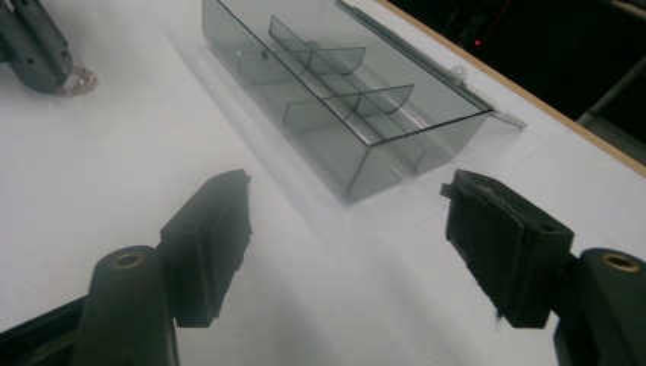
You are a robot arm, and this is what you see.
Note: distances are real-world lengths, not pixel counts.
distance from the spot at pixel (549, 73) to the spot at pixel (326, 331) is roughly 66.2 in
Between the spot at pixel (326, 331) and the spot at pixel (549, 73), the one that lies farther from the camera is the spot at pixel (549, 73).
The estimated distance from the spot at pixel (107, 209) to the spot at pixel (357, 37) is 9.4 in.
